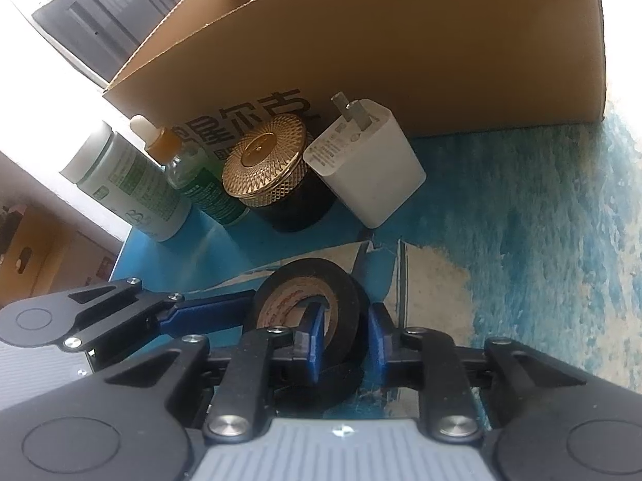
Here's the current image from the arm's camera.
In this shot, the vertical image direction of the cardboard box @ column 454, row 17 with respect to the gold-lidded jar is up.
toward the gold-lidded jar, the camera-relative depth direction for the cardboard box @ column 454, row 17: farther
Left/right direction to push the gold-lidded jar to the white charger block @ column 370, row 166: right.
